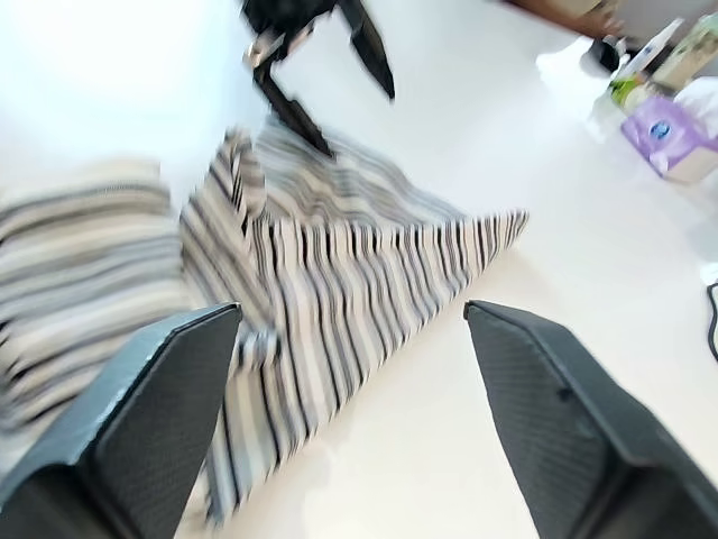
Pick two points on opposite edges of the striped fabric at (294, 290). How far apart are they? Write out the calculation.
Actual size ≈ 16.5 cm
Opposite edges: (198, 191), (374, 372)
Size in the image = √((374 - 198)² + (372 - 191)²) = 252 px
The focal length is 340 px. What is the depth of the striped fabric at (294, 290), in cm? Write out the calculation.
Depth = focal length · actual size / size in the image = 340 · 16.5 / 252 = 22.3 cm
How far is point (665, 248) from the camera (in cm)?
43.3
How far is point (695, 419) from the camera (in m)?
0.29
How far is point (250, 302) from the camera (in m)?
0.21
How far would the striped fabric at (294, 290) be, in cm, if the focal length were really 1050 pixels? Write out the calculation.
Depth = focal length · actual size / size in the image = 1050 · 16.5 / 252 = 68.8 cm
